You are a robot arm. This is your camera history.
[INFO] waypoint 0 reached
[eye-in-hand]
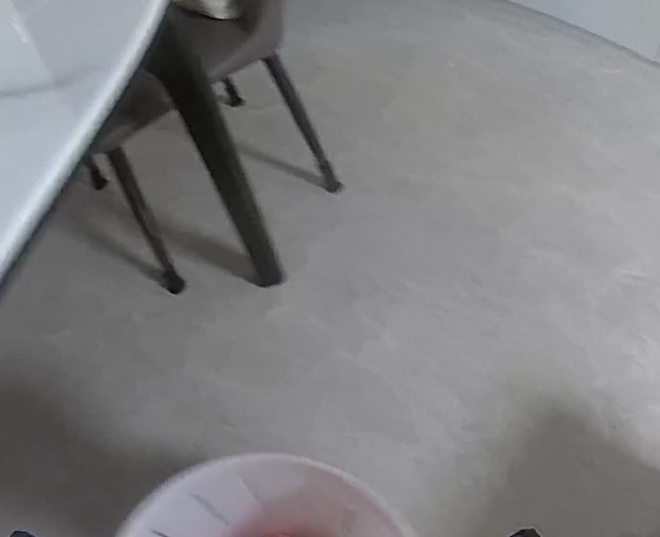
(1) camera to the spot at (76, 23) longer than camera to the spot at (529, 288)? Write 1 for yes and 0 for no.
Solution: 0
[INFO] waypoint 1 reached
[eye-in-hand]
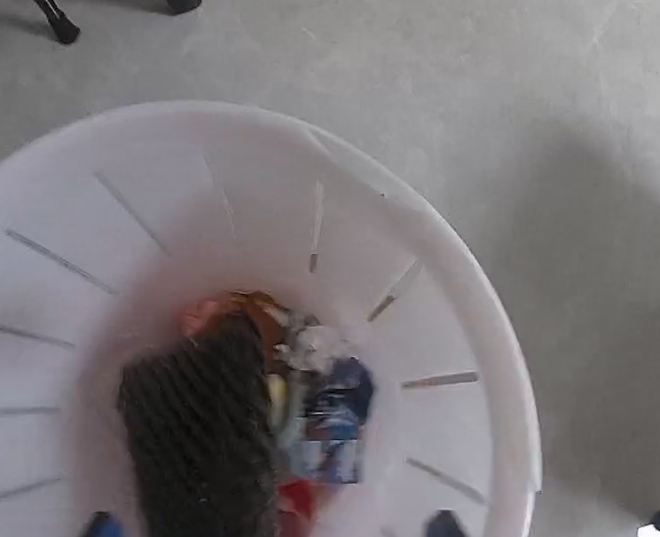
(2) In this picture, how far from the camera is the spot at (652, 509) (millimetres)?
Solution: 602 millimeters
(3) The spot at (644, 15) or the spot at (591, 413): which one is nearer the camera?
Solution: the spot at (591, 413)
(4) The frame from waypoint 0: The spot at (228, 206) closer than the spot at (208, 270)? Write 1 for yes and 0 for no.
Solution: 1
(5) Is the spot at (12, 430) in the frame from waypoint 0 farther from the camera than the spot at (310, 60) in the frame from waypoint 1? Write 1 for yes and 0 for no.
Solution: 1
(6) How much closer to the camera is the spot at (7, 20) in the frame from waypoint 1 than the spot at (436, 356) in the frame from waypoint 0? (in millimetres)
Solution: 274 millimeters
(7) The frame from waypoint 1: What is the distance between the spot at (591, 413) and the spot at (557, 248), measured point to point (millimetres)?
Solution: 213 millimeters
